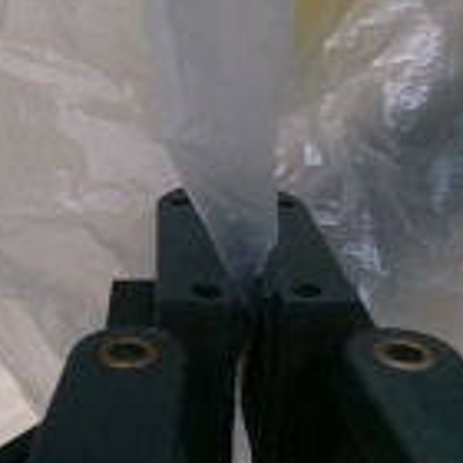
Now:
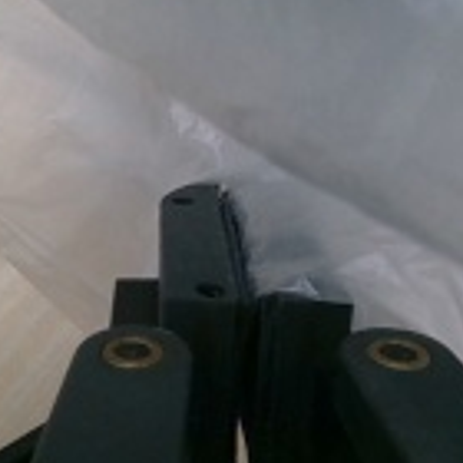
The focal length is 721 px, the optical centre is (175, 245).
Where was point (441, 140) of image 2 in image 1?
out of view
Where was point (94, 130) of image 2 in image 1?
hidden
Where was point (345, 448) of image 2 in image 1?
on the gripper
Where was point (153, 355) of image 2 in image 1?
on the gripper
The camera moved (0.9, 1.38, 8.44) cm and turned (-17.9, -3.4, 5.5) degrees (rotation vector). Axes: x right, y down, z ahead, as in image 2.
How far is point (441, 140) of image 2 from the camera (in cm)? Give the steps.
Same point in image 1: out of view, so can't triangulate
Estimated depth ≈ 14.7 cm
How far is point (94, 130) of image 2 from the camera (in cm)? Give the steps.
Same point in image 1: hidden, so can't triangulate
Estimated depth ≈ 16.0 cm
